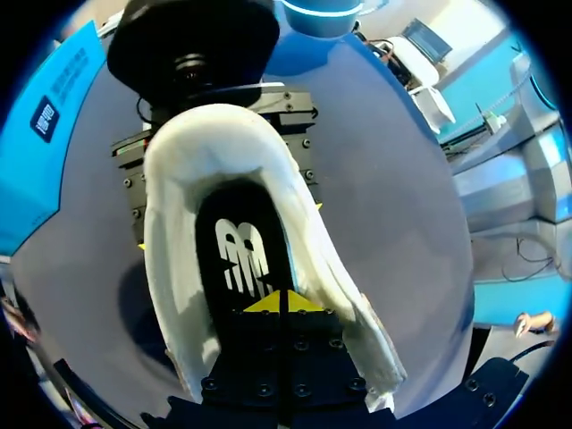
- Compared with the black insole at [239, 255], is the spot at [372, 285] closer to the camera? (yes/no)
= no
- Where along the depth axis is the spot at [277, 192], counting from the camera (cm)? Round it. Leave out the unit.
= 8
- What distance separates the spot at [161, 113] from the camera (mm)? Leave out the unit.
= 81
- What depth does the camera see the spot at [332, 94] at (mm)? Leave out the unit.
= 215
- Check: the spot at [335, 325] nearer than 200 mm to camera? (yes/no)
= yes
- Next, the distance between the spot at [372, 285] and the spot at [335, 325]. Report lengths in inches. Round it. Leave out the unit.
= 5
